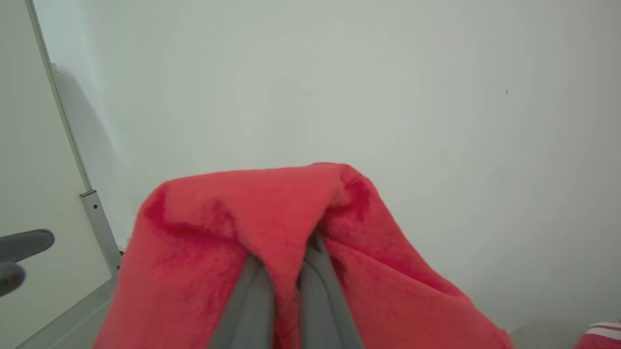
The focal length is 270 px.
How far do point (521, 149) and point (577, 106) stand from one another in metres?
0.097

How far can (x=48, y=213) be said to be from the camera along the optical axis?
57.7cm

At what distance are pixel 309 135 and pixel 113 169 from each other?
79.8 cm

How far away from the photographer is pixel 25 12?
18.32 inches

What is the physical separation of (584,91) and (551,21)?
11.9cm

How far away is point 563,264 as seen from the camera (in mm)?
505

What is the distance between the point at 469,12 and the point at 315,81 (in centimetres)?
28.3

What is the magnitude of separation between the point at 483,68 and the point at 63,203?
3.111ft

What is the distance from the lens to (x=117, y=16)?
2.330 ft

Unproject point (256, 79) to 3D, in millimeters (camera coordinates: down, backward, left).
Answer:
(-219, -621, 127)

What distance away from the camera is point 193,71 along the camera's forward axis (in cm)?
67.7

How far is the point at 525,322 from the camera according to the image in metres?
0.567

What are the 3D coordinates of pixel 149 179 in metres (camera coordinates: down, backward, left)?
(0.015, -0.878, 0.555)

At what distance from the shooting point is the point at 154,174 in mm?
861

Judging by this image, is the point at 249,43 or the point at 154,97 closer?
the point at 249,43

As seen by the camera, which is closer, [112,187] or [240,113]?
[240,113]

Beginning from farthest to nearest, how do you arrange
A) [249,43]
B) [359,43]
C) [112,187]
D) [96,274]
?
1. [112,187]
2. [96,274]
3. [249,43]
4. [359,43]

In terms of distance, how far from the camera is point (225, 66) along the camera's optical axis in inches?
25.20

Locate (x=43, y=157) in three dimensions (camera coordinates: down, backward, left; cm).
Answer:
(-3.9, -53.7, 59.1)

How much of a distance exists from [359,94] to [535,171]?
1.122ft

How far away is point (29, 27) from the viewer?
47.1 cm

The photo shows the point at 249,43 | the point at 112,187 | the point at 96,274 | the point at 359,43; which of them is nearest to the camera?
the point at 359,43

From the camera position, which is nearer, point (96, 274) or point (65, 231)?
point (65, 231)
